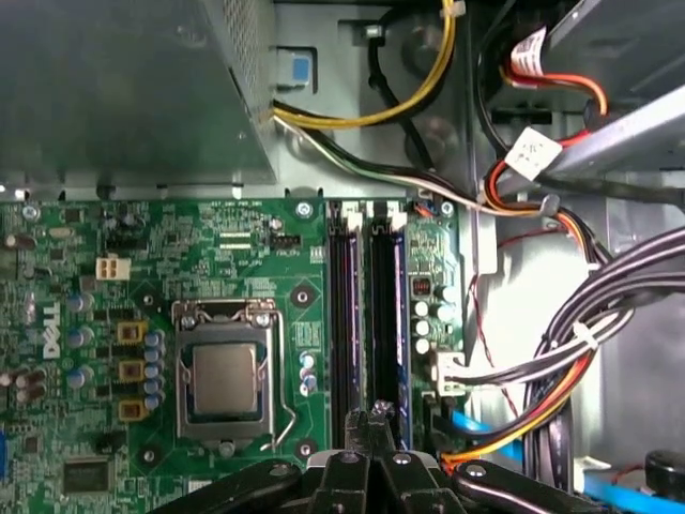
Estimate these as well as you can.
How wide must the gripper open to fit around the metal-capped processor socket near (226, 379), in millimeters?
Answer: 30 mm.
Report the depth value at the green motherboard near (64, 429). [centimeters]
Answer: 20.2 cm.
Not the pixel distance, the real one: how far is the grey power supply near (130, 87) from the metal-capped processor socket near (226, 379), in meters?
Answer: 0.138 m.
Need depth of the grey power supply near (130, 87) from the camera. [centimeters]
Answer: 10.7 cm.
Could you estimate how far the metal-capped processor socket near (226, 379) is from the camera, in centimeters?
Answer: 20.2 cm.
